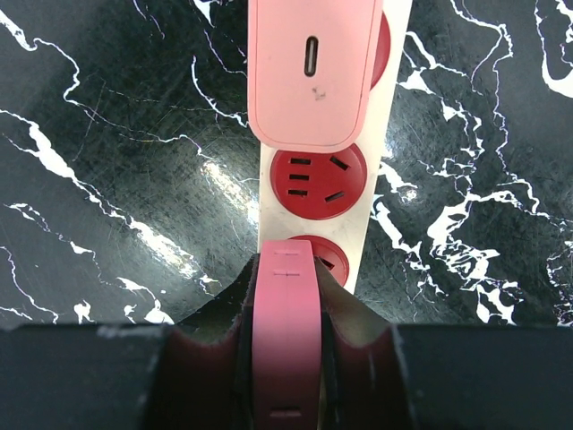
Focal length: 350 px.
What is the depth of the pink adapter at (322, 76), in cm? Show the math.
Actual size ~ 2.7 cm
Opposite edges: (248, 76), (372, 76)
Size in pixels = 372 - 248 = 124 px
Distance from the camera = focal length * actual size / size in pixels = 350 * 2.7 / 124 = 7.6 cm
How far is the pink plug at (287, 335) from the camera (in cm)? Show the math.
Actual size ~ 1.6 cm
Opposite edges: (252, 335), (320, 335)
Size in pixels = 320 - 252 = 68 px
Distance from the camera = focal length * actual size / size in pixels = 350 * 1.6 / 68 = 8.2 cm
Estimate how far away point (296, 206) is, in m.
0.140
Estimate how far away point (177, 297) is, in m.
0.206
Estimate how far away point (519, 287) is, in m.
0.192
